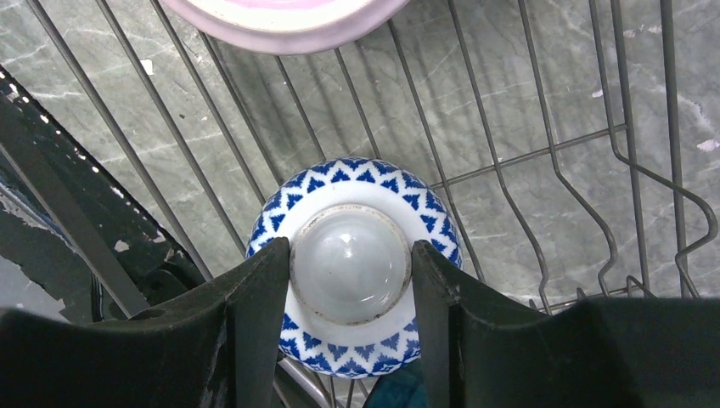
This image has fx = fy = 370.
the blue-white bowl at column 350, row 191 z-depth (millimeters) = 145
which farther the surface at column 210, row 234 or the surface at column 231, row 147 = surface at column 210, row 234
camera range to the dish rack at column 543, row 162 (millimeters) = 225
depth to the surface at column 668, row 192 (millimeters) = 227
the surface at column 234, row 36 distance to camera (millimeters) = 107
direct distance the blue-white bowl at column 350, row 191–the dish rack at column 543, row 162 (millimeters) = 142
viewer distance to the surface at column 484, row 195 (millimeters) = 235
